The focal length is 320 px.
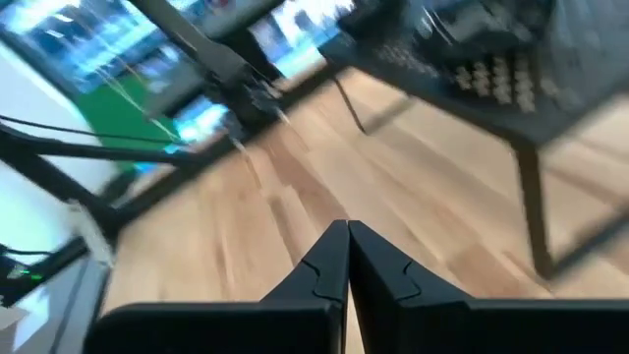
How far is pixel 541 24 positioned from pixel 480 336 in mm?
225

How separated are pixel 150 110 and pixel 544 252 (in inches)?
42.95

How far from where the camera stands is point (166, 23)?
547 millimetres

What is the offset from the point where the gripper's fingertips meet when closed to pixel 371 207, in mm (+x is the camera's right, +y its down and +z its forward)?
(49, 18, 271)

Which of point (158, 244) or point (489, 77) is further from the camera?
point (158, 244)

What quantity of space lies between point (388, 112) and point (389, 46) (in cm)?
21.1

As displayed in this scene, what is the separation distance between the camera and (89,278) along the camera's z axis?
579 millimetres

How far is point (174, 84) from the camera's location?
43.07 inches

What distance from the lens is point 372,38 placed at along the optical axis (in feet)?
1.051

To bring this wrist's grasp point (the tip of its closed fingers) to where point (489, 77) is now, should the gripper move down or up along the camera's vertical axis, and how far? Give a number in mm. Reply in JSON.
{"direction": "up", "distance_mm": 81}

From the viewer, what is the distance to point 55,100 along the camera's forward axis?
9.867 ft

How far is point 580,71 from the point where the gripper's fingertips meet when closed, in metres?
0.157

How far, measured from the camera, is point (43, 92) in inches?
115.99

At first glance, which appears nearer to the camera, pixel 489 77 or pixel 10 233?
pixel 489 77

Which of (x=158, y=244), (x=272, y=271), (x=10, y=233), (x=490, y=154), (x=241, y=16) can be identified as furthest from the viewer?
(x=10, y=233)

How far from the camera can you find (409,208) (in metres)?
0.352

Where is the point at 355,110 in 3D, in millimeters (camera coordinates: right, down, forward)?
(59, -114, 545)

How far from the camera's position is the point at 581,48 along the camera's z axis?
0.580 feet

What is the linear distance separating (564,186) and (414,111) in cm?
22.6

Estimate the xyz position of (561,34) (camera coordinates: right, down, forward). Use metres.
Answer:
(0.147, -0.087, 0.193)

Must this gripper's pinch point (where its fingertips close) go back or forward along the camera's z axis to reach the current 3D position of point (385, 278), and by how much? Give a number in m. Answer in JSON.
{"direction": "back", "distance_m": 0.044}

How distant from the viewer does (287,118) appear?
2.141ft

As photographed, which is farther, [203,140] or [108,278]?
[203,140]

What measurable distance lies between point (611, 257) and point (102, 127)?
3.728 meters

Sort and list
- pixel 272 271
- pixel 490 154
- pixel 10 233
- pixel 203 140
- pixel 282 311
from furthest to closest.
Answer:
pixel 10 233, pixel 203 140, pixel 272 271, pixel 490 154, pixel 282 311

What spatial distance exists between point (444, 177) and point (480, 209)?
60mm

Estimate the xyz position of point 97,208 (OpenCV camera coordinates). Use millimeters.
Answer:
(-441, 62, 625)
